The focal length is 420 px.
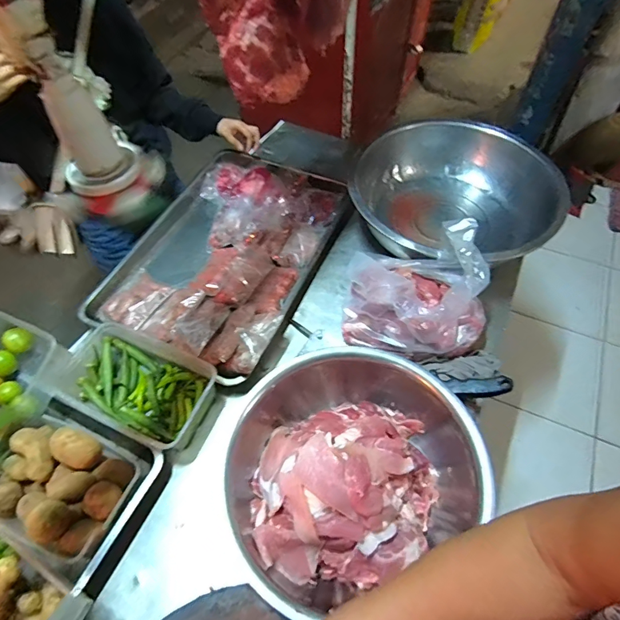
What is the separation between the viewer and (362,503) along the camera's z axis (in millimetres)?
559

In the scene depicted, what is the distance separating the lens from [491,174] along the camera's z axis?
3.310 feet

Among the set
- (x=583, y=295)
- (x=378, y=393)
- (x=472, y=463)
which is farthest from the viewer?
(x=583, y=295)

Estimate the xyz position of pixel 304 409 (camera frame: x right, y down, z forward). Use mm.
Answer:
(-10, 183, 774)

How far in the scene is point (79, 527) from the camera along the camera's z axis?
0.609 metres

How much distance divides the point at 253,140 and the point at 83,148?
62.7cm

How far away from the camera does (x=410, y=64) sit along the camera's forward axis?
2295 mm

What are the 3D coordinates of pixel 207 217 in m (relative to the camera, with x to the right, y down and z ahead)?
(-0.250, -0.225, 1.023)

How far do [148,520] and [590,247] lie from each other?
6.186 feet

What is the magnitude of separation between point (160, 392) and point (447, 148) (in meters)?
0.861

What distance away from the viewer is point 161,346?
752 mm

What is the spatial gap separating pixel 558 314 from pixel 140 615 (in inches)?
65.51

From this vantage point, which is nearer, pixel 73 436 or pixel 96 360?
pixel 73 436

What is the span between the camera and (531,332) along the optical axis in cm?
154.6

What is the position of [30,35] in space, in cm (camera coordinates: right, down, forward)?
(-24.8, -24.3, 37.2)

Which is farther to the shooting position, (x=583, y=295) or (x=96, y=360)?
(x=583, y=295)

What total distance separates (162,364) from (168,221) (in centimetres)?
36.3

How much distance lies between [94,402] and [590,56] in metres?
1.799

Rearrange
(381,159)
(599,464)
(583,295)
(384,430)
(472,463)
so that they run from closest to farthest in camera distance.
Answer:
(472,463), (384,430), (381,159), (599,464), (583,295)

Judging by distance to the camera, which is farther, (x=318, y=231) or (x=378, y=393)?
(x=318, y=231)

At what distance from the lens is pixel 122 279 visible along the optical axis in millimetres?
909

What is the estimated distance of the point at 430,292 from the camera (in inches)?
30.98

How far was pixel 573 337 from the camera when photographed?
59.84 inches
